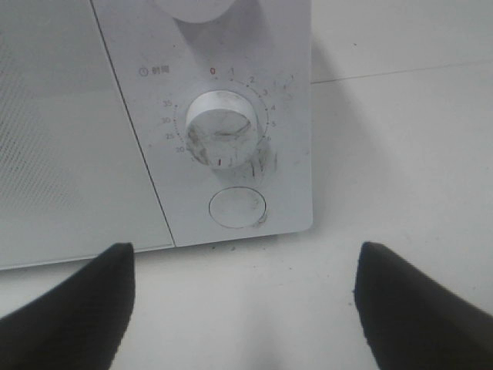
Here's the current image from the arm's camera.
Advance the TCP 9.2 in along its approach direction: would it remain short of the round button located at [236, 207]? Reply YES or NO.

NO

Are you pointing at the round button located at [236, 207] closely enough that the miss is under 0.9 in? Reply YES or NO.

NO

